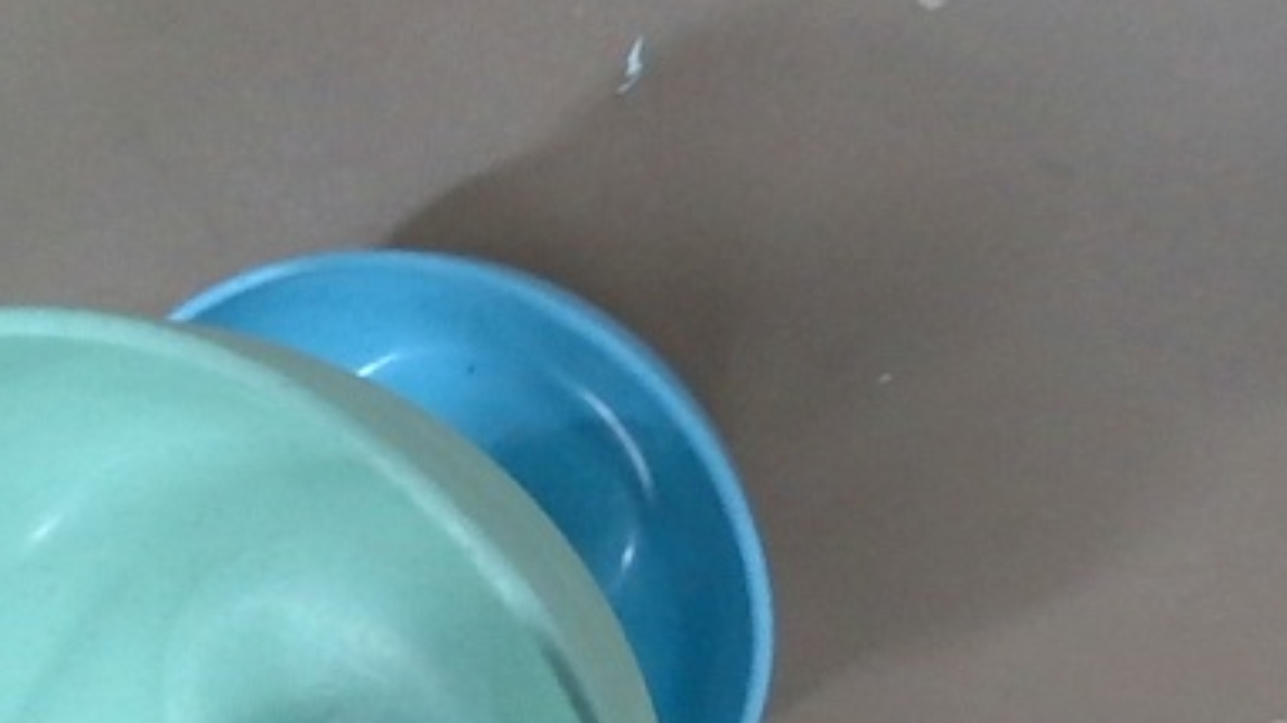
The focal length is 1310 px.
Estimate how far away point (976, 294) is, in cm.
26.1
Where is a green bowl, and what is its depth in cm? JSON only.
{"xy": [112, 717], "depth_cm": 20.1}
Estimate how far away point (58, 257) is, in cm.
27.8
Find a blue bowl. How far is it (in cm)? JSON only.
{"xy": [583, 485], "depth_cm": 26.3}
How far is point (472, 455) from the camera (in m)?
0.157
